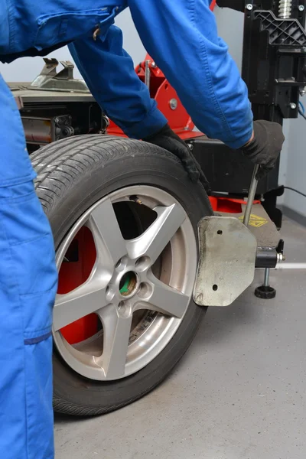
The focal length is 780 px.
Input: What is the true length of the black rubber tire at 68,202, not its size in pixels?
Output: 0.59 m
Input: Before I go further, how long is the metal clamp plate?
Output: 0.23 m
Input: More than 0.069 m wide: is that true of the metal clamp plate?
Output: Yes
